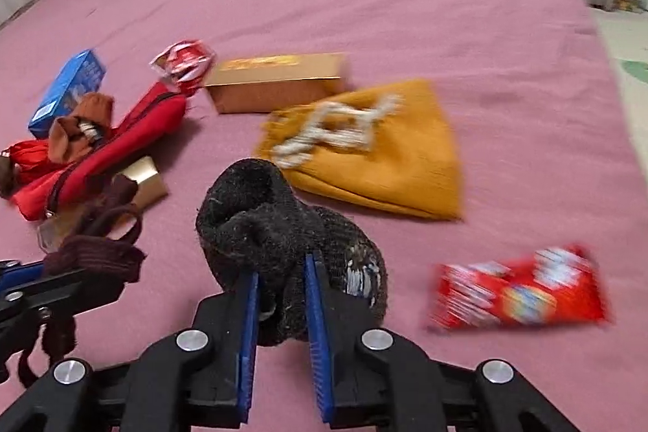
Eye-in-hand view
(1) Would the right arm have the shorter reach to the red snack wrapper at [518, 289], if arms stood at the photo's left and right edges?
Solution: yes
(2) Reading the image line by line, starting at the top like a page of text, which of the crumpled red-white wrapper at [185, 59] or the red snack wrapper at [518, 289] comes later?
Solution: the red snack wrapper
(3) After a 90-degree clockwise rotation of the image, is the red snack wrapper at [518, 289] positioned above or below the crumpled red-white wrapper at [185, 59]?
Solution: below
